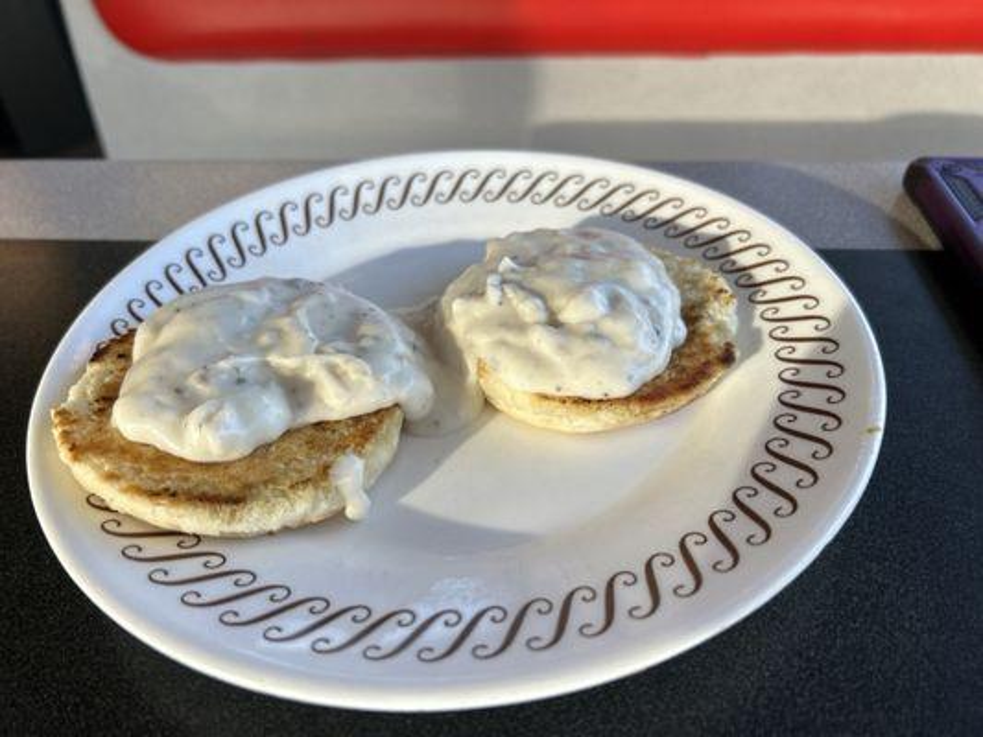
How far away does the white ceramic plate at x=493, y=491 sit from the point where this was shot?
38.9 centimeters.
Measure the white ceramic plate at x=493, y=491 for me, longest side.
23.3 centimeters.
